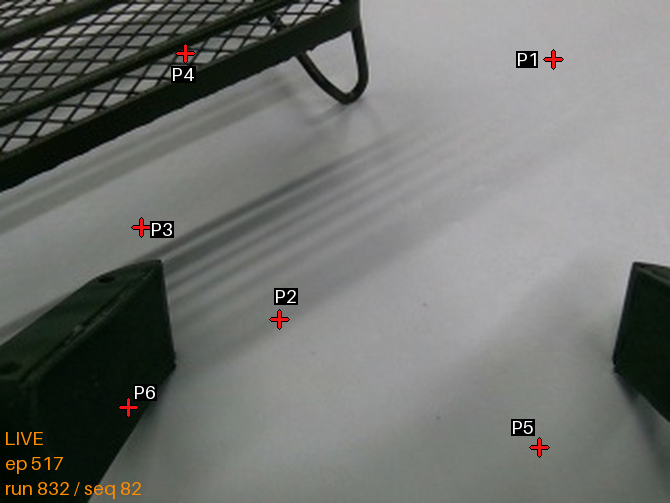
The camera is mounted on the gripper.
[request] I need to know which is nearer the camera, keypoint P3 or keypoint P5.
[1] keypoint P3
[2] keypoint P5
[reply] 2
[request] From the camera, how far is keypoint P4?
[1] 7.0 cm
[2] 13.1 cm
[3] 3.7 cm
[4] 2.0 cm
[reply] 2
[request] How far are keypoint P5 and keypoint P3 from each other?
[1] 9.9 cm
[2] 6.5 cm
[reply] 1
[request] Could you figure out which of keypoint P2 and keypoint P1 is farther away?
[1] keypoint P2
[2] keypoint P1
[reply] 2
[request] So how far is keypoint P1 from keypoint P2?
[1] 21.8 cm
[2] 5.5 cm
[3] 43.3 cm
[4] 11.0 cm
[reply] 4
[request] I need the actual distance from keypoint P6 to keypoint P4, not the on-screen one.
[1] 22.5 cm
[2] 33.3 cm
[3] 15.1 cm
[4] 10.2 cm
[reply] 4
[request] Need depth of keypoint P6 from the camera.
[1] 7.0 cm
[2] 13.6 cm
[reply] 1
